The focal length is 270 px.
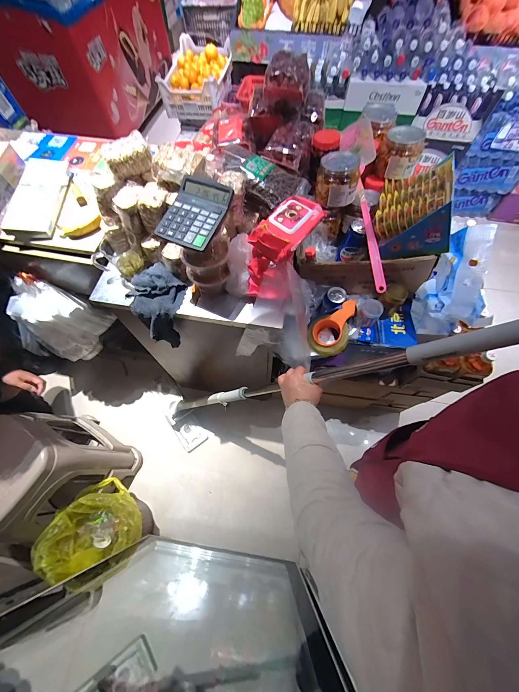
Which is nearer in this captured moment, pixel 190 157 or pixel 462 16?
pixel 190 157

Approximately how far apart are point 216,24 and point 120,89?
850mm

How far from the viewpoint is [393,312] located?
0.79 meters

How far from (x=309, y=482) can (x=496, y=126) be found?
2020mm

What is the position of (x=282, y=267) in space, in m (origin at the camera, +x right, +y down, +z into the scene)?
(0.049, -0.169, 0.577)

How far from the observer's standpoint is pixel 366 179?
79.7cm

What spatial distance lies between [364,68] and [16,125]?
1607mm

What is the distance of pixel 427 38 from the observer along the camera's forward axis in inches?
45.79

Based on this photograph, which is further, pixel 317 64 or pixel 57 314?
pixel 317 64

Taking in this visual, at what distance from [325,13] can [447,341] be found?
7.141 ft

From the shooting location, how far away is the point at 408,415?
1.31 meters

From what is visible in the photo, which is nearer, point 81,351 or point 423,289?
point 423,289

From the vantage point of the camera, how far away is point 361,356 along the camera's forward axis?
0.81m

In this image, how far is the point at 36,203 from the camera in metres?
0.74

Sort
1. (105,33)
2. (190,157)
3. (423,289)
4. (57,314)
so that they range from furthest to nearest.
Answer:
(105,33)
(57,314)
(423,289)
(190,157)

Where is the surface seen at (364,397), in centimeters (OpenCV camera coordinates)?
(45.8, 22.5, 116.5)

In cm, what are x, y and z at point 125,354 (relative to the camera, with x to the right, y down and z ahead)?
(-73.4, 4.5, 146.2)

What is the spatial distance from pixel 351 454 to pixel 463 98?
179.2 centimetres

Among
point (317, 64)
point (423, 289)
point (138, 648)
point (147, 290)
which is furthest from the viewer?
point (317, 64)

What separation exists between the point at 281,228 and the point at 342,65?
1.61 metres

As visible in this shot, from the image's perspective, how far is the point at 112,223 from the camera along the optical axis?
0.66m

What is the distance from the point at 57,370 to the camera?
130.4 cm

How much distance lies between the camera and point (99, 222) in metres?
0.68
